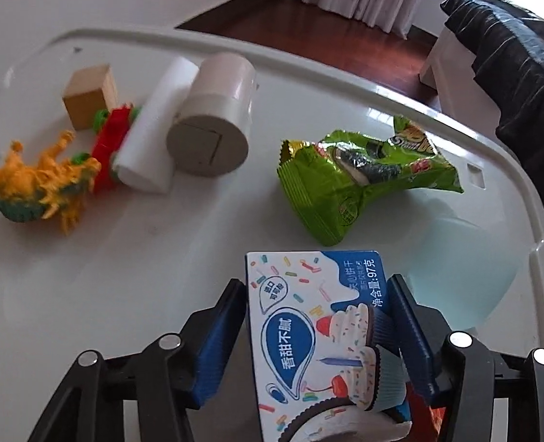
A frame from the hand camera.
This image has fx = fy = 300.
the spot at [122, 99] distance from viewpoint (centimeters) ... 21.4
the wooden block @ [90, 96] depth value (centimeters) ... 17.0
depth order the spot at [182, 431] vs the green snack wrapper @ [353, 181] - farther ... green snack wrapper @ [353, 181]
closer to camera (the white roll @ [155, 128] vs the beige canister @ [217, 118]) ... beige canister
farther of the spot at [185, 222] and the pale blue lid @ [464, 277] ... spot at [185, 222]
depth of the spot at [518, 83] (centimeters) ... 34.1
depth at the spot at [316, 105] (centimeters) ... 24.2
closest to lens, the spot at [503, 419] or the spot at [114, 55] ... spot at [503, 419]
